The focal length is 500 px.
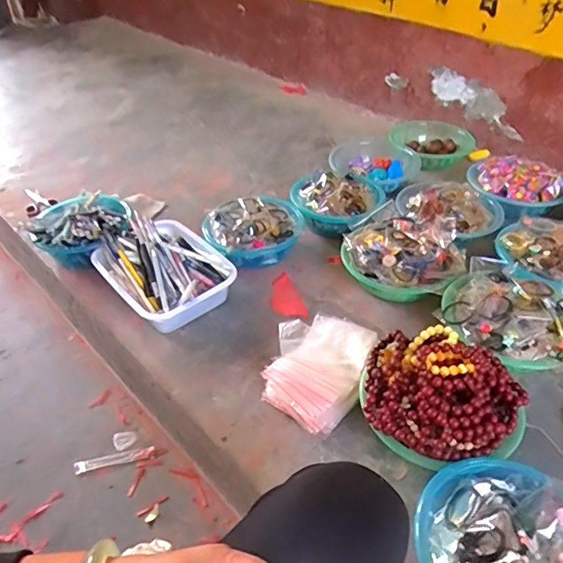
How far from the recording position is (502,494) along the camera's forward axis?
661 millimetres

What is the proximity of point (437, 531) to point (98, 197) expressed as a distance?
41.73 inches

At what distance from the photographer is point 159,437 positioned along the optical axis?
1043 millimetres

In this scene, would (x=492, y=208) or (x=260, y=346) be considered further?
(x=492, y=208)

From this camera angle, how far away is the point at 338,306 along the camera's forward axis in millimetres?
1040

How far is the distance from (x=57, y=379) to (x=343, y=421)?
27.98 inches

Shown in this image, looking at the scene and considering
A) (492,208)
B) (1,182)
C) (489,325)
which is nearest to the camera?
(489,325)

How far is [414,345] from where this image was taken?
79.0cm

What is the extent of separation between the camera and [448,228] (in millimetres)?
1068

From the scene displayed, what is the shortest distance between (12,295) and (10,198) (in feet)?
1.139

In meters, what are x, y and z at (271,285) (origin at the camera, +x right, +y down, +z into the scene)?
(-0.021, 0.009, 1.108)

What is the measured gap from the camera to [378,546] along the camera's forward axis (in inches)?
19.20

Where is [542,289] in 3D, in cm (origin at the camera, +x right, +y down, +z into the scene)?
(48.0, 1.4, 92.6)

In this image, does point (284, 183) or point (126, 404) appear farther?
point (284, 183)

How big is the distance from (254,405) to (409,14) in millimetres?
1310

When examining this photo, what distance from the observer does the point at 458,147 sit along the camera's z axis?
149.6 centimetres

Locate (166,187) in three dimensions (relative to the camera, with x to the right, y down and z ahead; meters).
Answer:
(-0.335, -0.276, 1.478)

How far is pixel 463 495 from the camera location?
678 mm

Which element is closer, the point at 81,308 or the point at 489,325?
the point at 489,325

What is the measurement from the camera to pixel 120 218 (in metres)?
1.202

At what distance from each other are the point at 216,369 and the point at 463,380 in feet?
1.438

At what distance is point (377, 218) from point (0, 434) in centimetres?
93.7

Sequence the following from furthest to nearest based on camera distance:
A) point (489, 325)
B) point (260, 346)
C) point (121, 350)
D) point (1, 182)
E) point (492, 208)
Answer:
point (1, 182) > point (492, 208) > point (121, 350) > point (260, 346) > point (489, 325)
